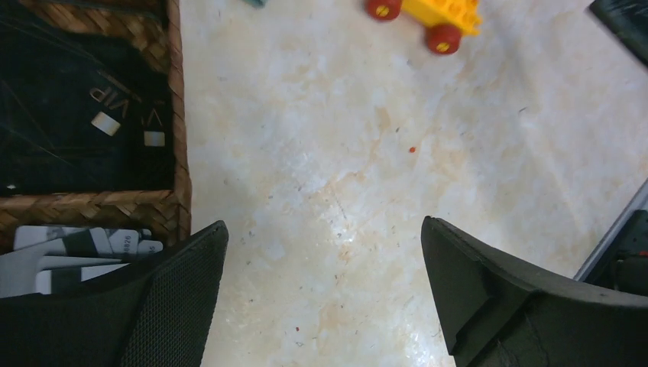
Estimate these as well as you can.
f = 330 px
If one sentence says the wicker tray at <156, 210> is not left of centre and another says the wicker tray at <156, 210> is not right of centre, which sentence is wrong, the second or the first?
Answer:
the first
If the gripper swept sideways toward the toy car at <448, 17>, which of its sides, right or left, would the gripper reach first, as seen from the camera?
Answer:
left
